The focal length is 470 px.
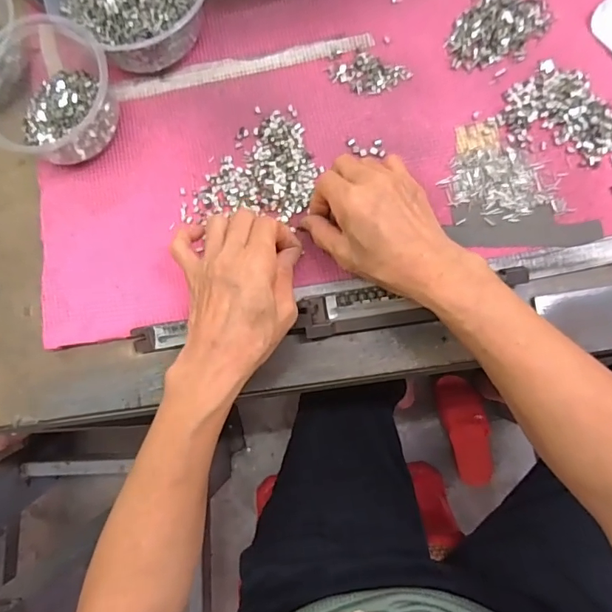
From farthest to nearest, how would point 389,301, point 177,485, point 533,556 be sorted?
point 533,556, point 389,301, point 177,485

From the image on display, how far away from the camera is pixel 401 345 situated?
386 millimetres

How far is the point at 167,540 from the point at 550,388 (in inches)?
10.45

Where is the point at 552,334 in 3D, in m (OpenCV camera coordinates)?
(0.159, 0.019, 0.313)

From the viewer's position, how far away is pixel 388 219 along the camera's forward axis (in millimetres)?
325

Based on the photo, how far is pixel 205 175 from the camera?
0.415 m

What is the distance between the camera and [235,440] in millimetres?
1026

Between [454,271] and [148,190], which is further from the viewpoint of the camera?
[148,190]

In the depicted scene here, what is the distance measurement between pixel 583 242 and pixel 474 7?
0.228 meters

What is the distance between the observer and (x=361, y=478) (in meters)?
0.556

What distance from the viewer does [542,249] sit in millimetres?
387

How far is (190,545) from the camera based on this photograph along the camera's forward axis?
0.319 m

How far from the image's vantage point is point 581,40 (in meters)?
0.426

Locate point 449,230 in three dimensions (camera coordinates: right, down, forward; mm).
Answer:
(117, -61, 396)

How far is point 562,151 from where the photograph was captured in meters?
0.405

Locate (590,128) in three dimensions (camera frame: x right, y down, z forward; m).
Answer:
(0.231, -0.143, 0.401)

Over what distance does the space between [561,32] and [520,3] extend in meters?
0.043

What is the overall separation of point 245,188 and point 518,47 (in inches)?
10.42

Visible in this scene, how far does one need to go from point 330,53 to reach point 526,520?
517 mm

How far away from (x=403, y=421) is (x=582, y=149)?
753mm

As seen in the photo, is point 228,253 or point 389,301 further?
point 389,301

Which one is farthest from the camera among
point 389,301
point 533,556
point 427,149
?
point 533,556

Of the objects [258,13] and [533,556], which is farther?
[533,556]
